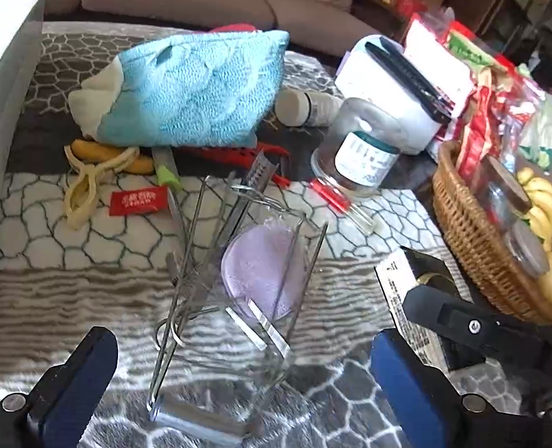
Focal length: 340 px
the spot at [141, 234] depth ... 24.3 centimeters
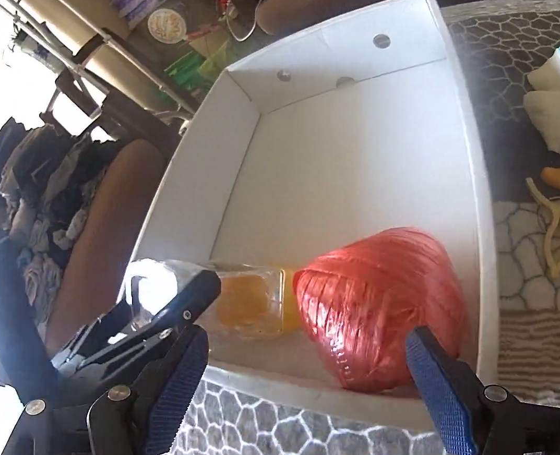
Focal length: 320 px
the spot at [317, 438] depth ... 22.4 centimeters
